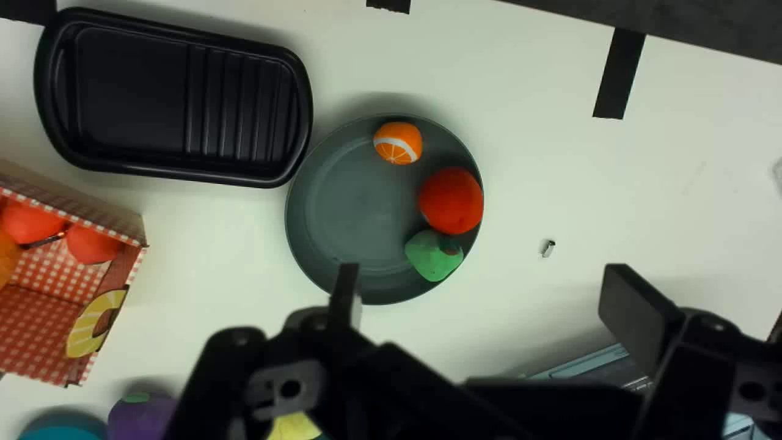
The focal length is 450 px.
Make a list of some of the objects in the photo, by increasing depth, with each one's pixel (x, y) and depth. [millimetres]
red toy fruit: [25, 223], 433 mm
black baking tray: [113, 93], 452 mm
red toy fruit: [88, 246], 456 mm
yellow toy fruit: [397, 143], 492 mm
red checkered box: [57, 310], 502 mm
red toy fruit: [451, 200], 515 mm
purple toy eggplant: [138, 415], 547 mm
dark green plate: [345, 203], 555 mm
small metal piece: [547, 245], 661 mm

